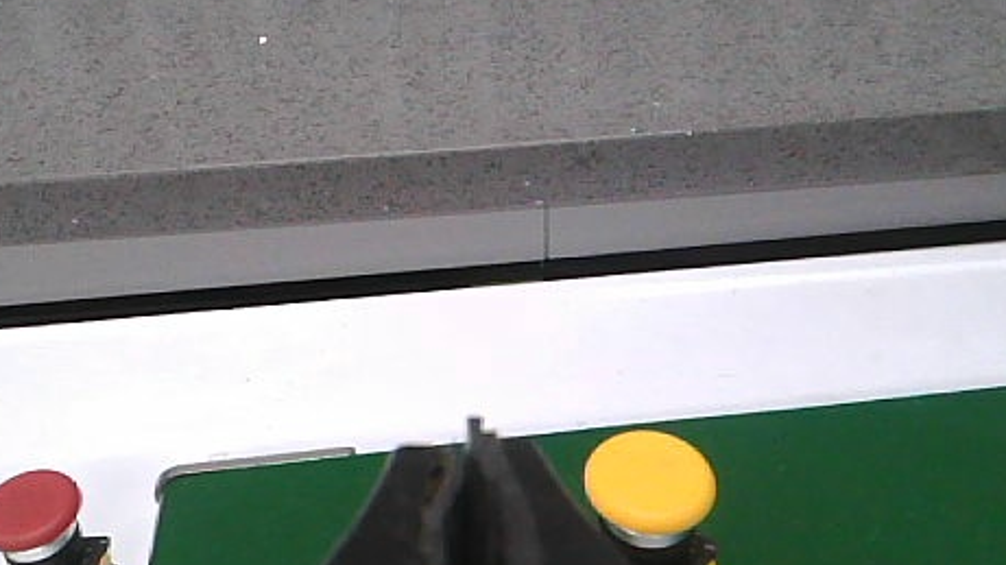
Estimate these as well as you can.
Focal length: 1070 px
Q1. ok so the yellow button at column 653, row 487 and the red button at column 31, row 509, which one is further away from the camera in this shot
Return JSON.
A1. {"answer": "red button"}

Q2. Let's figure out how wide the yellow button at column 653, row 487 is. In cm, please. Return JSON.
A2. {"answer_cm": 4.1}

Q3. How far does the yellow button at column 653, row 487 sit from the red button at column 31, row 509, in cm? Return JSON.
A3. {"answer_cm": 24.1}

